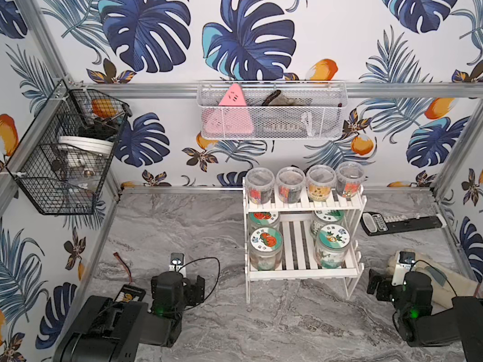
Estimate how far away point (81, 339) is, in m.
0.491
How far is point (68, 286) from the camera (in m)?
0.997
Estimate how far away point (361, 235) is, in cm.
112.2
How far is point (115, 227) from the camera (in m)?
1.144
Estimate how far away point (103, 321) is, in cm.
54.5
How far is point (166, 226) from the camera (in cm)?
113.8
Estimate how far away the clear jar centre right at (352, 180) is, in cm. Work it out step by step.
Actual size ≈ 9.5 cm
Opposite edges: (352, 160), (352, 200)
Size in the image = 200 - 160 = 40 px
Focal length ≈ 340 px
Depth = focal length · actual size / size in the image = 340 · 9.5 / 40 = 80.8 cm
